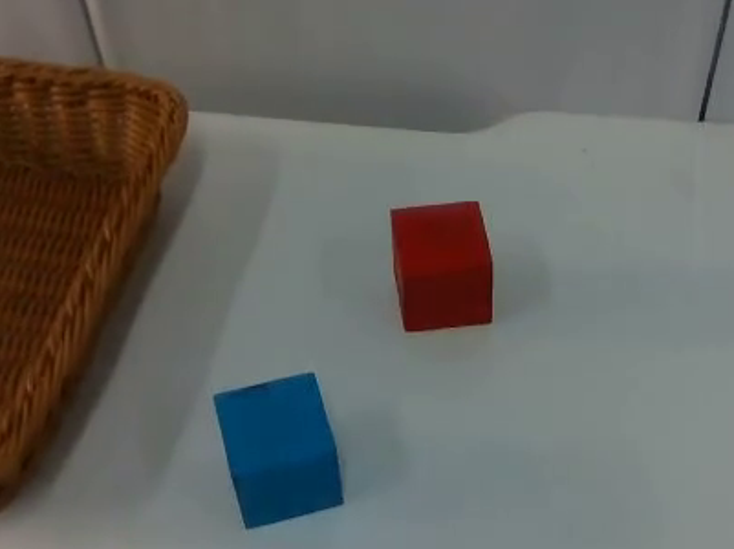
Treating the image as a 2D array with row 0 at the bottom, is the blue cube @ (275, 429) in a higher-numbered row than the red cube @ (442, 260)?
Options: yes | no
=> no
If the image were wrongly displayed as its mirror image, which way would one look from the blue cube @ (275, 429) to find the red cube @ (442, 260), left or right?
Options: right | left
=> left
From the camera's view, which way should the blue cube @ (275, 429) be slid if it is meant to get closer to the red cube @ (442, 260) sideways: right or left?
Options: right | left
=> right
